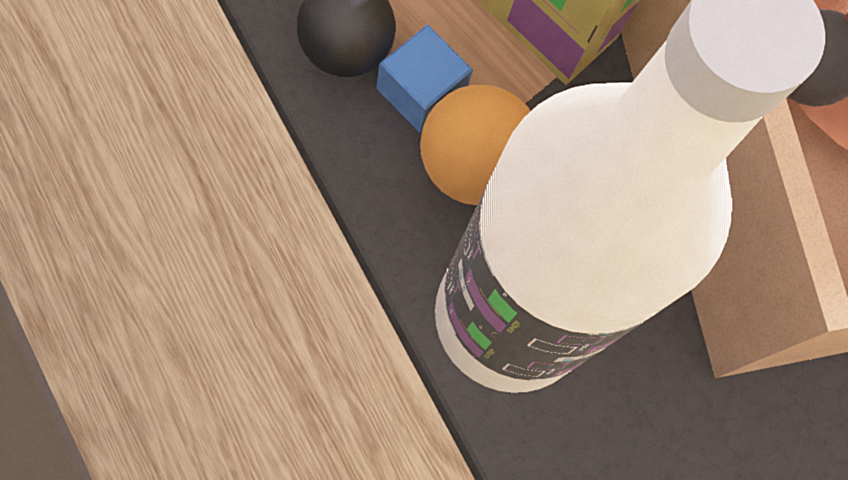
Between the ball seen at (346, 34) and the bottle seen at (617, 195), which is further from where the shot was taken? The ball is further.
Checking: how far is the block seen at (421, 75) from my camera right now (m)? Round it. It's roughly 0.51 m from the lens.
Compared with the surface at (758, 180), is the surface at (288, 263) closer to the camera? No.
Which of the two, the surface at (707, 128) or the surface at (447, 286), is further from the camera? The surface at (447, 286) is further away.
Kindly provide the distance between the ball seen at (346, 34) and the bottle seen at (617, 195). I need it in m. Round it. About 0.24 m apart.
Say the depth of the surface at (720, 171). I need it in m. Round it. Depth: 0.30 m.
